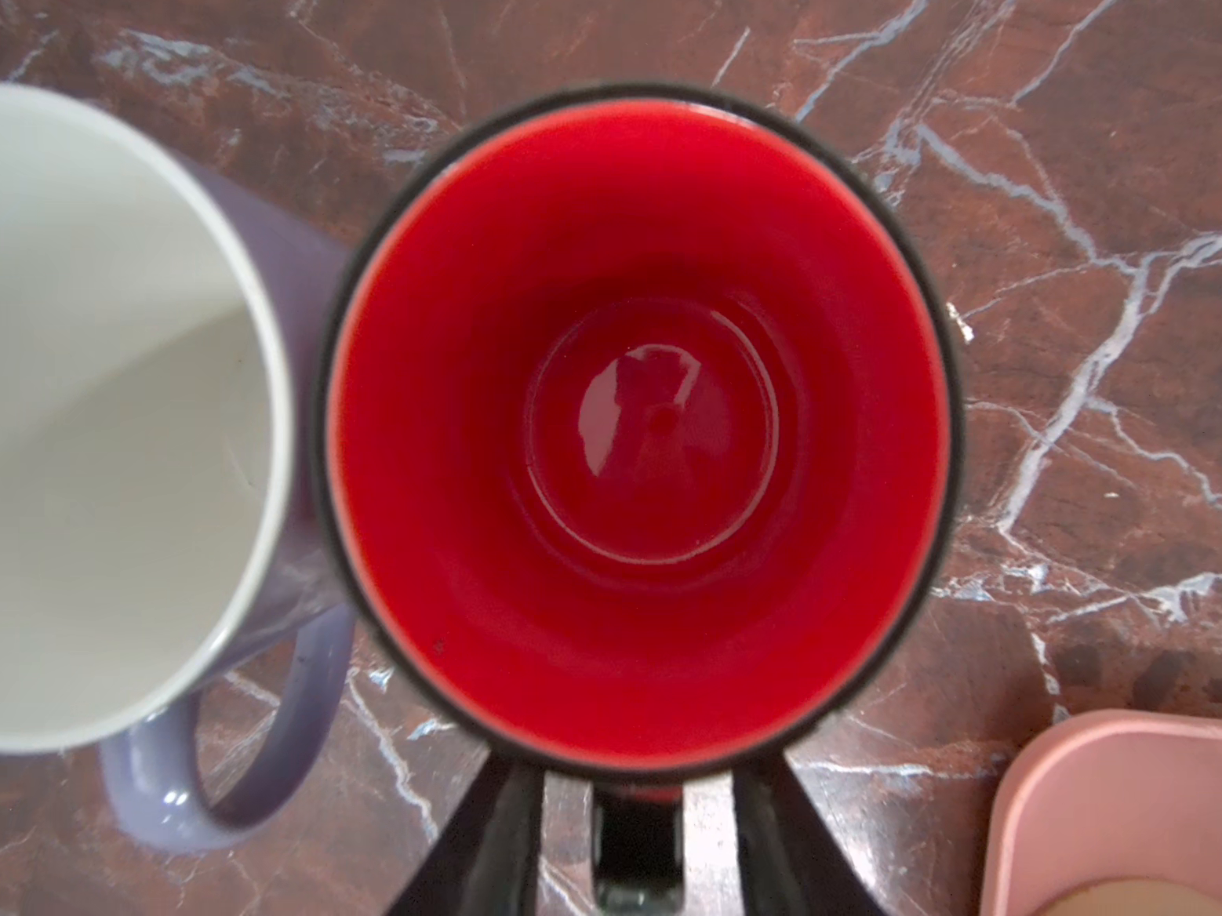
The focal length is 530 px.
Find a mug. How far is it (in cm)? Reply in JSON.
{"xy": [110, 299], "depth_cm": 10.8}
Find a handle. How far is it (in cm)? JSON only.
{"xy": [153, 780], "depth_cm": 9.0}
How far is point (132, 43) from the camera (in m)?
0.158
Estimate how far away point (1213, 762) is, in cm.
15.0
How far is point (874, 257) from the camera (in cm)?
7.1
